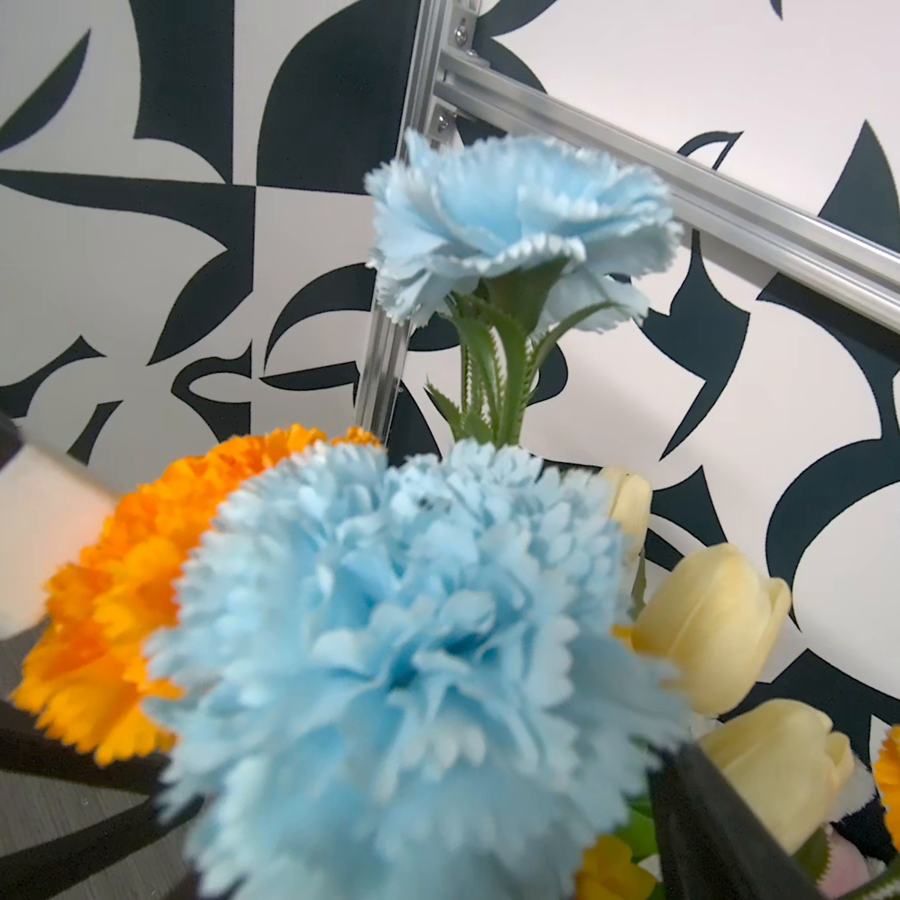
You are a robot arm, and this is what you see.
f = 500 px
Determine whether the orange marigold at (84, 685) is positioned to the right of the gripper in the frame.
No
